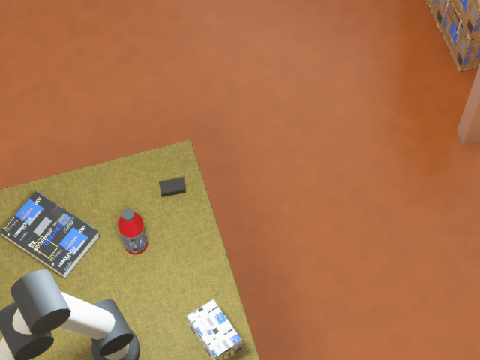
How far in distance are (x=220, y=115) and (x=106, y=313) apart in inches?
57.87

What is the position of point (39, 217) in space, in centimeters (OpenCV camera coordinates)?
(-52.5, 9.9, 260.1)

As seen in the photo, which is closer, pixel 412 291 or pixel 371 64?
pixel 412 291

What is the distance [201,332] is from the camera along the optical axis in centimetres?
240.6

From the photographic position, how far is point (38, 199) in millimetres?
2625

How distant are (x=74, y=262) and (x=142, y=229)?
21.4cm

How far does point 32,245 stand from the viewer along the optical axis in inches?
100.94

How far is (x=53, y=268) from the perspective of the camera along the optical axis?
2534 millimetres

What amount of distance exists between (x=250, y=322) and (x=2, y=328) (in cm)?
127.8

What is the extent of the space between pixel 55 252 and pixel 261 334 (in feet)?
2.95

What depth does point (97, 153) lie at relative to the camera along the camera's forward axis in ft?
11.56

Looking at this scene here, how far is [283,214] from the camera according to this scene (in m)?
3.40

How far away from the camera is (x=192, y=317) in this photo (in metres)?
2.42

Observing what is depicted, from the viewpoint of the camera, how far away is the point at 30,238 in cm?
257.4

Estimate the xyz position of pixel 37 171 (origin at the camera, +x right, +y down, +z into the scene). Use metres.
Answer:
(-0.711, -0.030, 3.494)

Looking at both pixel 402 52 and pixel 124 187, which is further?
pixel 402 52

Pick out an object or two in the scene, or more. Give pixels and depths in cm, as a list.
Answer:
- box (214, 331): 240.6 cm

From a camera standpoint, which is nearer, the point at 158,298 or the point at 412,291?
the point at 158,298
